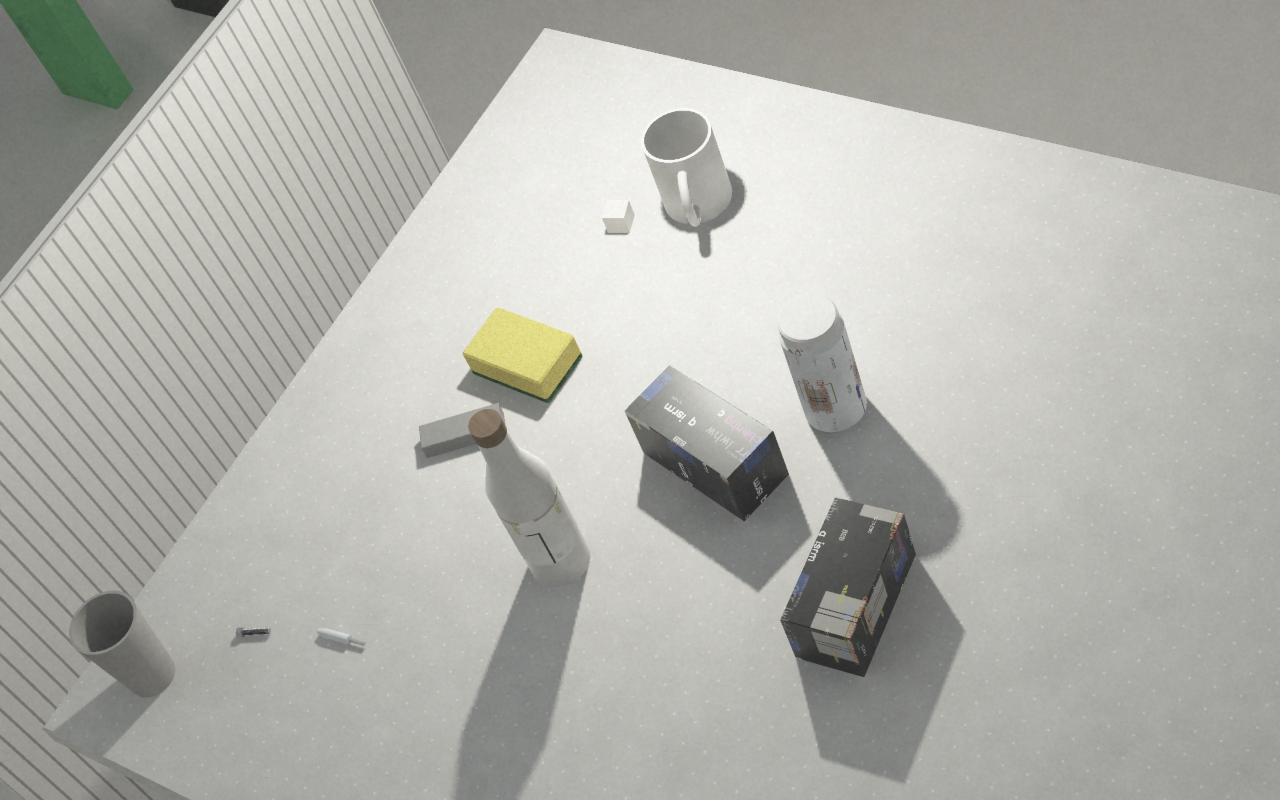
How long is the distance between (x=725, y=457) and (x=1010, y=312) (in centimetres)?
33.0

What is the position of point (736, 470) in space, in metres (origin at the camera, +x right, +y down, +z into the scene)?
(0.088, 0.064, 1.882)

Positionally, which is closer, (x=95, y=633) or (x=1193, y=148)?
(x=95, y=633)

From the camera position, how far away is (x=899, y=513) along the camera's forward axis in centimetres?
181.2

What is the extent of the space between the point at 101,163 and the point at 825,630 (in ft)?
3.359

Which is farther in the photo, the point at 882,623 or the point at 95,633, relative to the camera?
the point at 95,633

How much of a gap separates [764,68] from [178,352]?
1306 mm

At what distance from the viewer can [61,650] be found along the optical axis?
7.941ft

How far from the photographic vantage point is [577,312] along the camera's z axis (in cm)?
213.9

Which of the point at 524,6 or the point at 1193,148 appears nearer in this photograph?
the point at 1193,148

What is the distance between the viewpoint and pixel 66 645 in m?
2.425

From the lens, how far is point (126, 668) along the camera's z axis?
1.938m

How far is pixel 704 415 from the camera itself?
192.6cm

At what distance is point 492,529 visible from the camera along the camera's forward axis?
6.579 ft

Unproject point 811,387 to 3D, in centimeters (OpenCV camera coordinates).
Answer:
(15.9, -1.2, 190.6)

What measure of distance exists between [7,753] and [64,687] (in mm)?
101

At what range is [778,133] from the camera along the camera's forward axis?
7.262 feet

